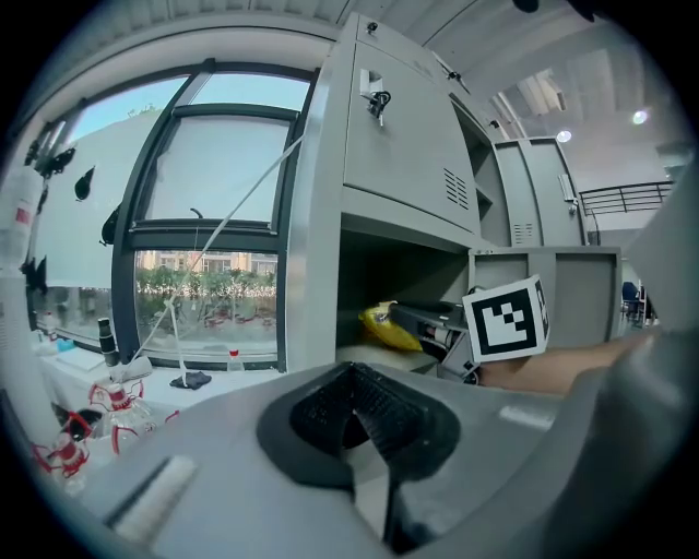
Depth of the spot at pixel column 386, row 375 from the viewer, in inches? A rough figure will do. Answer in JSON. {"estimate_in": 3}
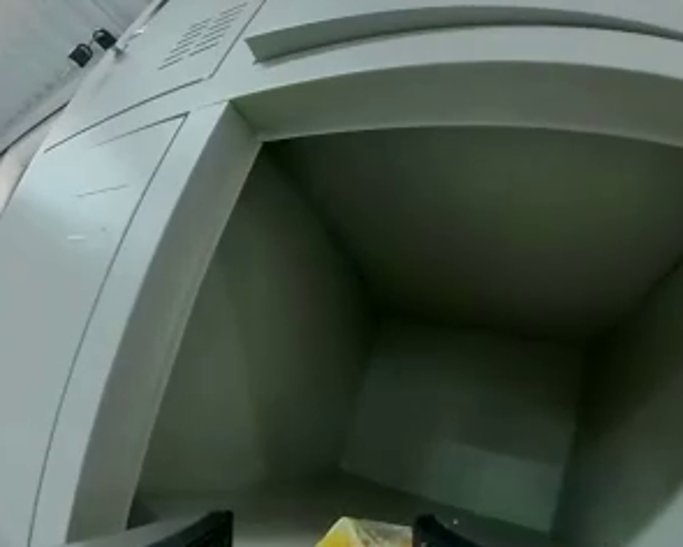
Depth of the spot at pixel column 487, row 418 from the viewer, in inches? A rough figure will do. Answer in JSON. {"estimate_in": 16}
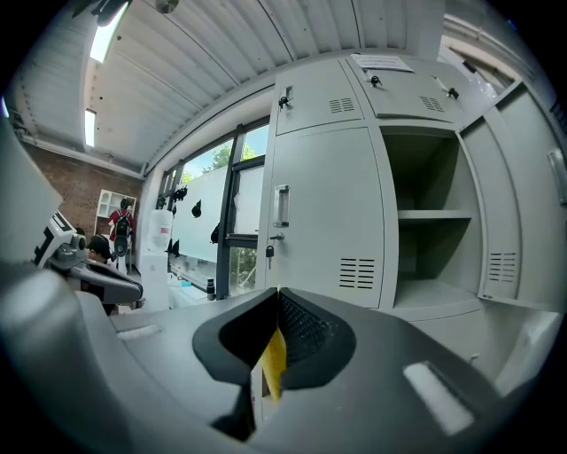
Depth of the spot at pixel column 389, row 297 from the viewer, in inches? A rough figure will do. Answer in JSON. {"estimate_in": 8}
